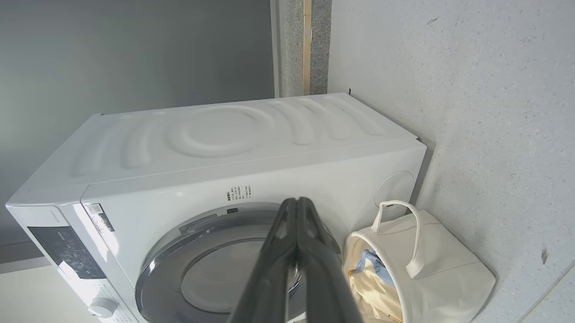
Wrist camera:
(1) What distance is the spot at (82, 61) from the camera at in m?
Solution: 0.991
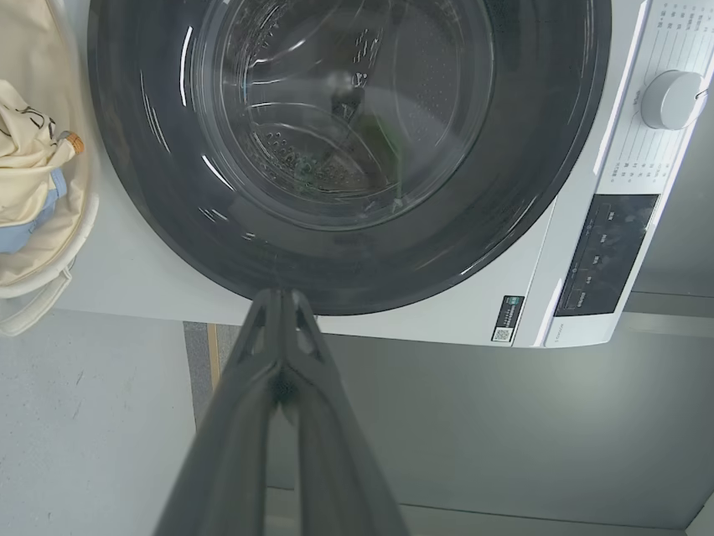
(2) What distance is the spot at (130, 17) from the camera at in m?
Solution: 0.361
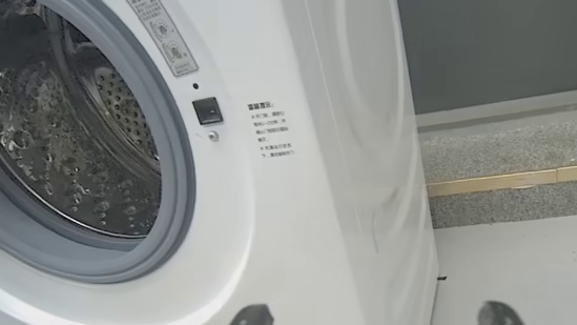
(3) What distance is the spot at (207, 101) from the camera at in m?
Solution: 0.483
